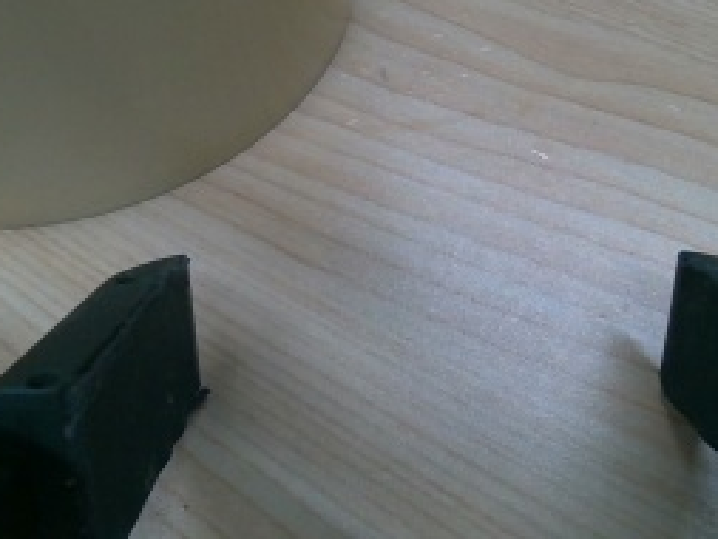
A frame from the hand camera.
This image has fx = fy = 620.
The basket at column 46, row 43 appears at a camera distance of 0.083 metres.
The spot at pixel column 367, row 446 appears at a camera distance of 0.099 metres.
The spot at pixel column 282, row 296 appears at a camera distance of 0.111 metres.
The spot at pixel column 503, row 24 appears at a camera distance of 0.141 metres.
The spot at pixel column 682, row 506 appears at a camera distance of 0.093 metres.
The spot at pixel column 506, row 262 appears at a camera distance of 0.113 metres.
